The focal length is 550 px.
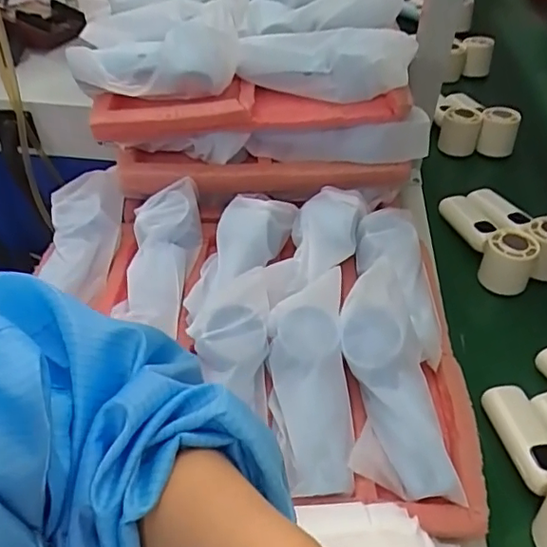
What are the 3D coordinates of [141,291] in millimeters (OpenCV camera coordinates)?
(-132, 18, 553)

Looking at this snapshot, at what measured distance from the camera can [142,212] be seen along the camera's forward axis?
1.918 feet

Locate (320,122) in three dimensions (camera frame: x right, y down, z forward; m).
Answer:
(0.050, -0.161, 0.584)

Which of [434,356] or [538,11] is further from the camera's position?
[538,11]

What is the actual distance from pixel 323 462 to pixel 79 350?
218mm

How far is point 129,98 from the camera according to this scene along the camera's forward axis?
0.59 meters

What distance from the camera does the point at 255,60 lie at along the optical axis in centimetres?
57.7

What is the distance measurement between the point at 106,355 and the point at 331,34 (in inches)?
16.89

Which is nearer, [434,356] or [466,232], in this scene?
[434,356]

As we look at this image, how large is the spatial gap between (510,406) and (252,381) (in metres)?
0.24

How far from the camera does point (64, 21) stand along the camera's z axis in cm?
102.8

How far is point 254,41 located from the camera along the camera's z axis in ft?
1.89

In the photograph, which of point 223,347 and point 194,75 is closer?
point 223,347

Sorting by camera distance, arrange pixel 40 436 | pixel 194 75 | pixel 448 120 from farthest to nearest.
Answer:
pixel 448 120 > pixel 194 75 > pixel 40 436

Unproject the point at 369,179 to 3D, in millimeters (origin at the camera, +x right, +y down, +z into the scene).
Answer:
(110, -108, 628)

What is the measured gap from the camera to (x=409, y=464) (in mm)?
432

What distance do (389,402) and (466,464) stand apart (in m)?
0.08

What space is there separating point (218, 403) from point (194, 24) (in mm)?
446

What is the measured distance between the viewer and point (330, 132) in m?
0.59

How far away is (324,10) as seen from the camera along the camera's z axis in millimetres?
600

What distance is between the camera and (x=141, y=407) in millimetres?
295

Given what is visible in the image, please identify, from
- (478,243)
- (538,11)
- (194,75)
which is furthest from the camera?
(538,11)

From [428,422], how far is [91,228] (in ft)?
1.28
